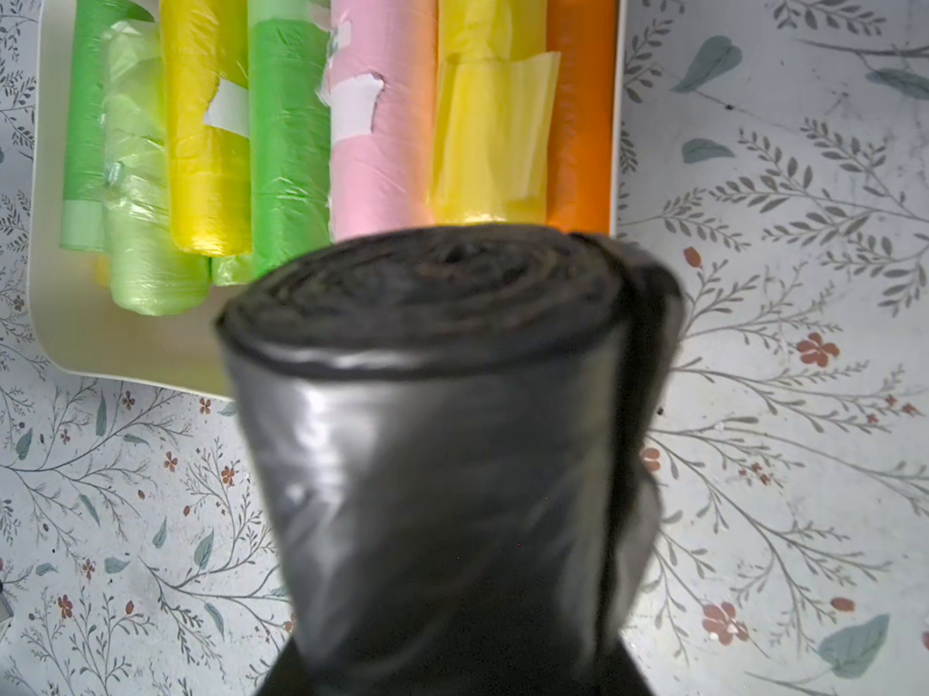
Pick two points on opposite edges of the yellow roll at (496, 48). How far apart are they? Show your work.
Physical span ≈ 4.3 cm
Opposite edges: (439, 46), (546, 50)
Span in the image = √((546 - 439)² + (50 - 46)²) = 107 px
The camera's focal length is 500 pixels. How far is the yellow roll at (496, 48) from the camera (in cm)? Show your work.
Depth = focal length · physical span / span in the image = 500 · 4.3 / 107 = 20.1 cm
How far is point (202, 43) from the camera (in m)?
0.249
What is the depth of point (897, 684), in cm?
21.0
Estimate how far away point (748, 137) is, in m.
0.236
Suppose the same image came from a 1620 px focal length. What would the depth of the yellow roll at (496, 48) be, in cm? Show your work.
Depth = focal length · physical span / span in the image = 1620 · 4.3 / 107 = 65.1 cm
